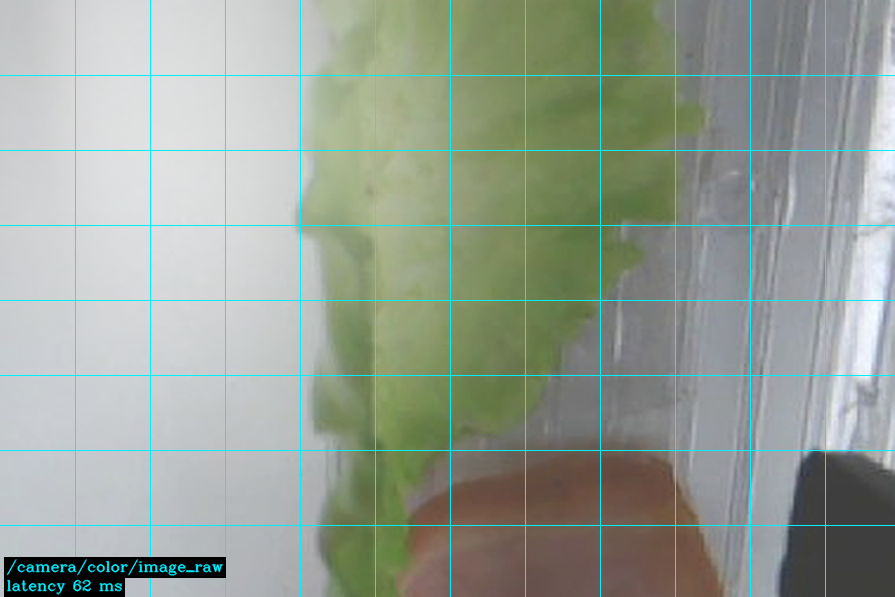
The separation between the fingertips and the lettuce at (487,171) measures 73mm.
